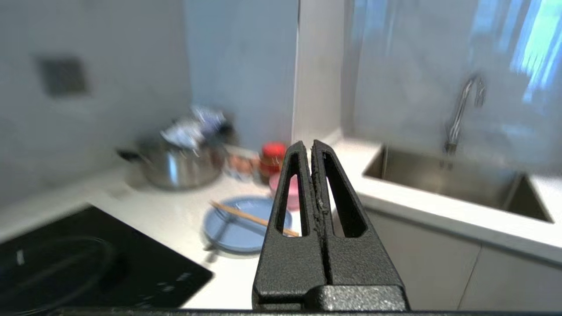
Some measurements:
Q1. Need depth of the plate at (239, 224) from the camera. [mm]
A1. approximately 692mm

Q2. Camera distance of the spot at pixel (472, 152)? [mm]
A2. approximately 1192mm

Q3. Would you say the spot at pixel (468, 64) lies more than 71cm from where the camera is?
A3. yes

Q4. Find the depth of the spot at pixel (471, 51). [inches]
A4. approximately 42.2in

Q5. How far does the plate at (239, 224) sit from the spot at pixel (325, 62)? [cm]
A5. approximately 60.2cm

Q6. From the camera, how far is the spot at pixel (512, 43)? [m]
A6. approximately 1.004m

